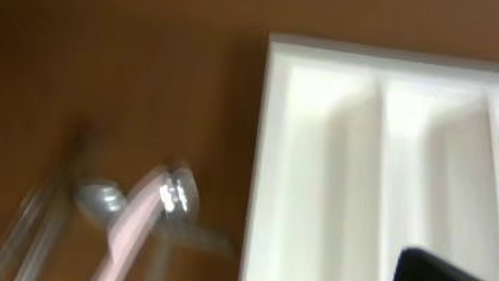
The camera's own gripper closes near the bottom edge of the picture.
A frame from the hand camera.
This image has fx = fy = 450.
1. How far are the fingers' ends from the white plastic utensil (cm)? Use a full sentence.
The Euclidean distance from the gripper fingertips to the white plastic utensil is 28.4 centimetres.
